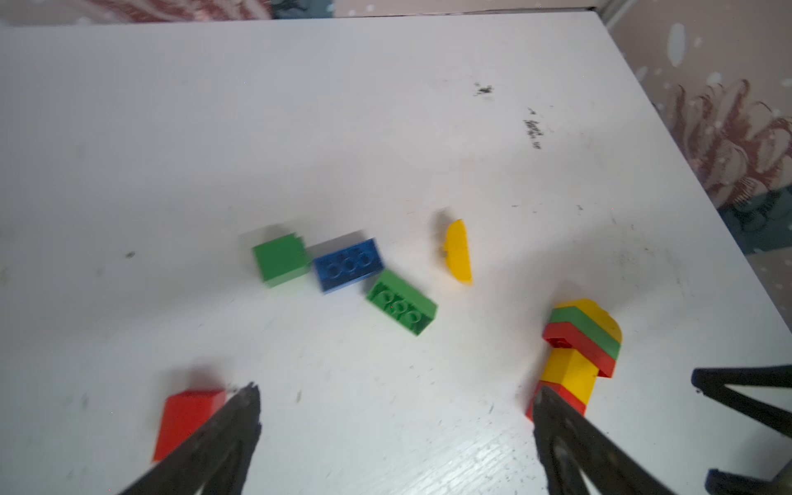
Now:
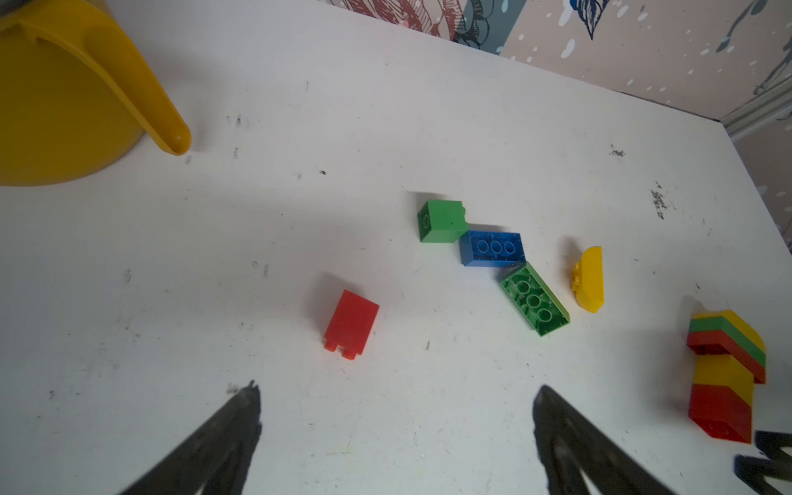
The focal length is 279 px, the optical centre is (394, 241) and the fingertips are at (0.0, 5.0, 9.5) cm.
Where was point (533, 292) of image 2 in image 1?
[396, 299]
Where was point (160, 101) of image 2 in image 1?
out of view
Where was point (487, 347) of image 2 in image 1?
[365, 369]
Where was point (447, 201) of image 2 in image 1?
[277, 240]
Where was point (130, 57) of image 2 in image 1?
out of view
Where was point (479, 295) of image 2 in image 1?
[347, 317]
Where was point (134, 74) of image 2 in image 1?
out of view
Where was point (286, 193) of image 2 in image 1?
[83, 299]
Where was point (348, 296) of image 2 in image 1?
[173, 401]
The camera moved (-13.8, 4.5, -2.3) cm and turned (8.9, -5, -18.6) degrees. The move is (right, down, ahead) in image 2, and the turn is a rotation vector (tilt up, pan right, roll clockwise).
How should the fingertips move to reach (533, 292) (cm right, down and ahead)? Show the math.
Match in image 1: (396, 299)
Lens distortion: small
Without the rotation = (396, 299) rotated by (-8.9, 5, 18.6) degrees = (394, 347)
Parallax in x = 394 - 533 = -139 px
Pixels from centre = 394 - 394 = 0 px
Depth = (focal length * move right - pixels from centre * move ahead) / parallax = (279 * (-13.8) - 0 * (-2.3)) / (-139) = (-3850.2 - 0) / (-139) = -3850.2 / (-139) = 27.7 cm
Right of the camera: about 13.9 cm
Down from the camera: about 4.7 cm
From the fingertips = (right, down, depth) - fingertips = (13.9, 4.7, 27.7) - (0.0, 5.0, 9.5) = (13.9, -0.3, 18.2) cm
Would closing now pinch that exact spot? no
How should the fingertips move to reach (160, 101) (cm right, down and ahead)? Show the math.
Match in image 1: out of view, so can't triangulate
Estimated depth: about 19.9 cm
Right of the camera: about -16.7 cm
Down from the camera: about -9.4 cm
From the fingertips = (right, down, depth) - fingertips = (-16.7, -9.4, 19.9) - (0.0, 5.0, 9.5) = (-16.7, -14.4, 10.4) cm
Would closing now pinch that exact spot? no
